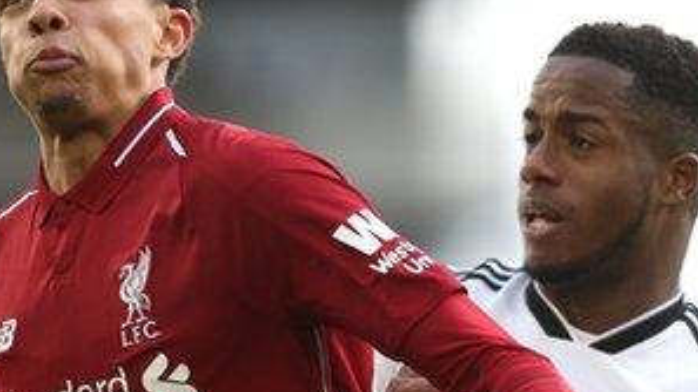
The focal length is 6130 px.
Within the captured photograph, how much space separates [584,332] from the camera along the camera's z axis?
14628 mm

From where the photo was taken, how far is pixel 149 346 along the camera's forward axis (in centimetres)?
1247

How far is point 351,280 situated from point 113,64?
1242 millimetres

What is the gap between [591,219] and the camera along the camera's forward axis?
14280mm

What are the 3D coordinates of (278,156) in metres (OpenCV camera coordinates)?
(-0.14, -0.08, 12.41)

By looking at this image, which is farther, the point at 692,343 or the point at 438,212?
the point at 438,212

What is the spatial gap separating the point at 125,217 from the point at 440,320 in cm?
118

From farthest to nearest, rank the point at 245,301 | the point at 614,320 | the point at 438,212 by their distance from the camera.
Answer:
the point at 438,212 > the point at 614,320 > the point at 245,301

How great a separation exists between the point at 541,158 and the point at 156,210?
175 centimetres

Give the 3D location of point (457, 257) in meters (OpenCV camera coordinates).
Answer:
(1.32, 0.75, 75.01)

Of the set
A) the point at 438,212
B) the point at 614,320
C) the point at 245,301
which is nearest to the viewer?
the point at 245,301

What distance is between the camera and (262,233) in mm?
12296

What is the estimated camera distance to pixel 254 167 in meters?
12.4

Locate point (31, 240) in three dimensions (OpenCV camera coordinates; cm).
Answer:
(-70, 10, 1347)

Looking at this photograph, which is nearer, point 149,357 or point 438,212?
point 149,357

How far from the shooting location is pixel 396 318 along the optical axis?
12.0m

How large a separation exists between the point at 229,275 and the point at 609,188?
2.11m

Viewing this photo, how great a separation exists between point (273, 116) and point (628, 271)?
6249 cm

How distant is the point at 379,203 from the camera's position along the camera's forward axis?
78.1 m

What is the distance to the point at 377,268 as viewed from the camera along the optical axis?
12.1 meters

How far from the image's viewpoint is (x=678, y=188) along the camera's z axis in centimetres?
1463

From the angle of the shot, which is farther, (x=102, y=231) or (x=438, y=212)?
(x=438, y=212)

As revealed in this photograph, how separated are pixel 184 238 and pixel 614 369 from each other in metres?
2.14
